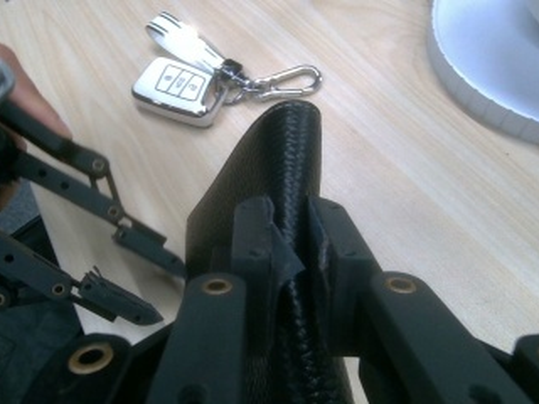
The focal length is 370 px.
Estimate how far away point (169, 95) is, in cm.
23.7
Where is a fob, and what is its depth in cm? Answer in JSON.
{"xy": [177, 90], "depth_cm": 23.8}
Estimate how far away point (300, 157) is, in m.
0.102
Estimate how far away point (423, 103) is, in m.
0.212
